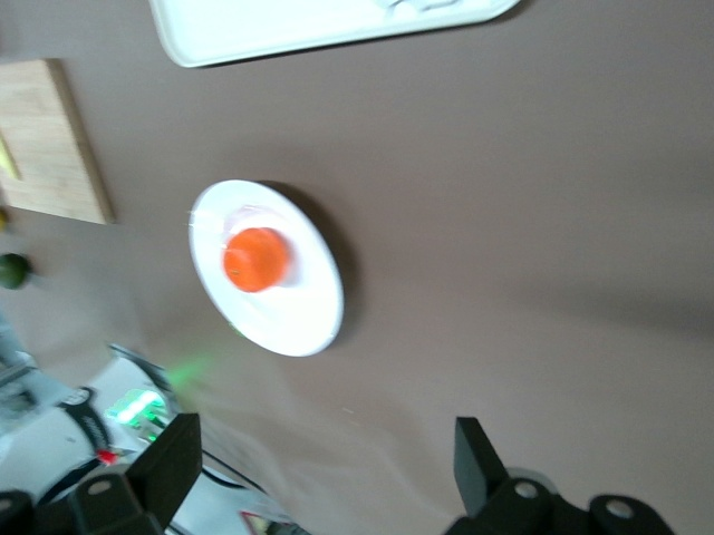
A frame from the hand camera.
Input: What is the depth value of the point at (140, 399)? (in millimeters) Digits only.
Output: 813
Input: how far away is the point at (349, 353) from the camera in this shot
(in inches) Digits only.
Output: 20.7
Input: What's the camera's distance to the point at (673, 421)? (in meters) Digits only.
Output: 0.352
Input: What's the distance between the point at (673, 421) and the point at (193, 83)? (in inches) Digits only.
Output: 22.3
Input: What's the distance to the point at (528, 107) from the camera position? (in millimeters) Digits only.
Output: 314
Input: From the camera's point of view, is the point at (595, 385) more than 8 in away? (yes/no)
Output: Yes
